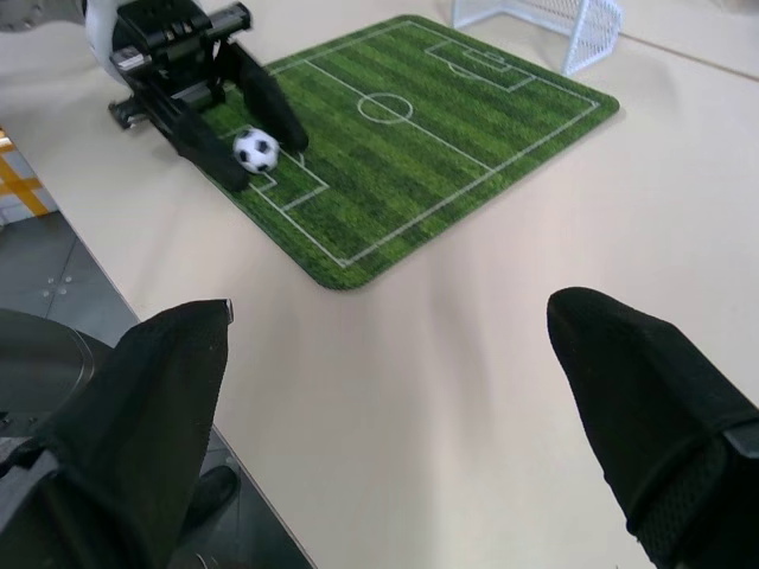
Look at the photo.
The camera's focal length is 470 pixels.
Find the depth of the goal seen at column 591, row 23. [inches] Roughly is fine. 13in
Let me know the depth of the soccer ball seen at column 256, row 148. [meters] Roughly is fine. 0.25m
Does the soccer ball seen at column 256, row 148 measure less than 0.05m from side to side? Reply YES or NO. YES
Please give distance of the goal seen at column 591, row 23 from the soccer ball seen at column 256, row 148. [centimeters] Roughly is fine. 25cm
